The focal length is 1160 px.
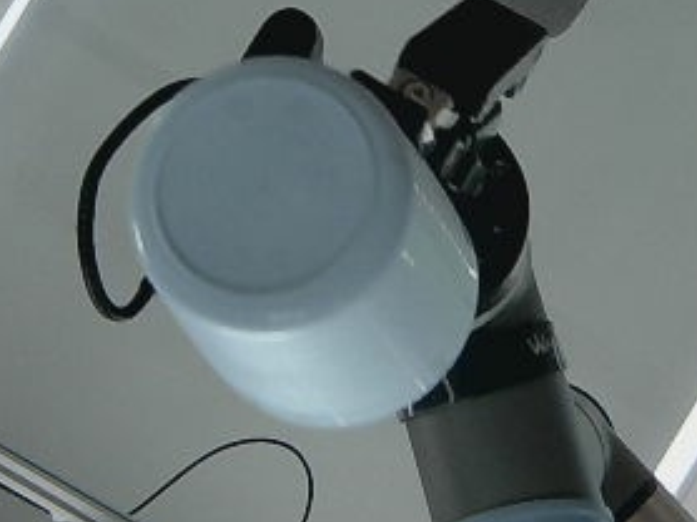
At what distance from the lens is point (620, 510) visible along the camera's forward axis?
605 millimetres

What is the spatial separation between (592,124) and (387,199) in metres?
2.159

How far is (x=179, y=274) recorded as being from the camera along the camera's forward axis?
0.922ft

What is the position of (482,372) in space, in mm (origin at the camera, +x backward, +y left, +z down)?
(-510, -58, 48)

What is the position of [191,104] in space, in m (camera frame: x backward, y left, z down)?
(-0.274, 0.037, -0.037)

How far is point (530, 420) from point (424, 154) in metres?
0.179

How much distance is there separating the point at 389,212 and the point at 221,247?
4.1 centimetres

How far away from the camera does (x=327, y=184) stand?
275 mm

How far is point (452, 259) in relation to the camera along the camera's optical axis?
1.058 ft

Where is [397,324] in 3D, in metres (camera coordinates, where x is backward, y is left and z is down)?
(-0.293, -0.012, 0.016)

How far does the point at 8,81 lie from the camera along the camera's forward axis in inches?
93.11

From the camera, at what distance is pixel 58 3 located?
2.344 metres

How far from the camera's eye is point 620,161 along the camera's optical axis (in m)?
2.374

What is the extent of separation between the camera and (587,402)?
0.588m

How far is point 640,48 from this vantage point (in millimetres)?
2336
